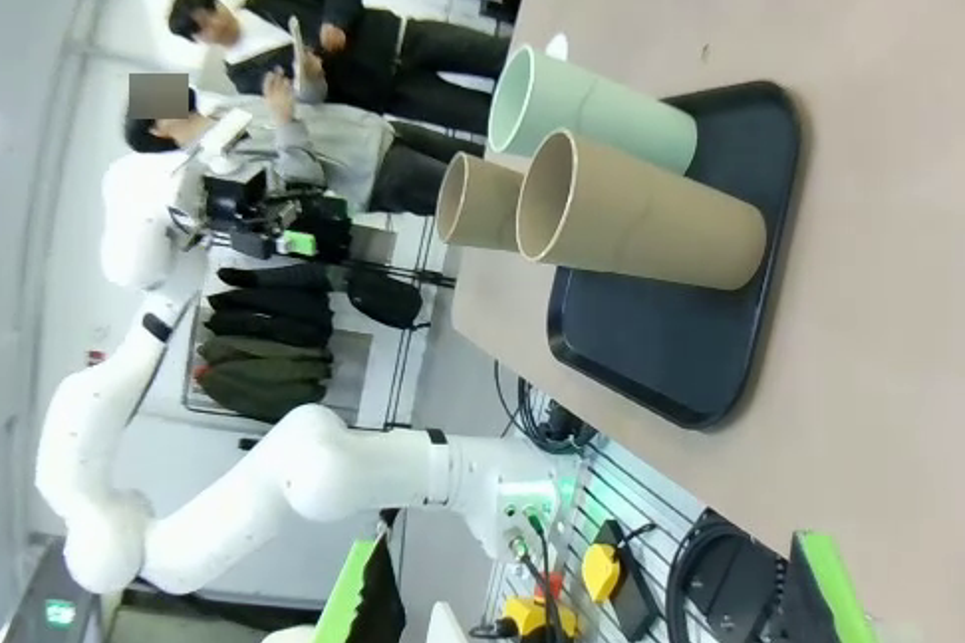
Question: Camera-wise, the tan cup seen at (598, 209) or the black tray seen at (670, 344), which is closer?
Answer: the tan cup

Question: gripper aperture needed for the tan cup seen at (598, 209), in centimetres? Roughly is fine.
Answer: ~7 centimetres

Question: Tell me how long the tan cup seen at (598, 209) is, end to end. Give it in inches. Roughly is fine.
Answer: ~7 inches

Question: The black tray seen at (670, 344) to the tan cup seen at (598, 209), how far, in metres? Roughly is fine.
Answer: ~0.19 metres

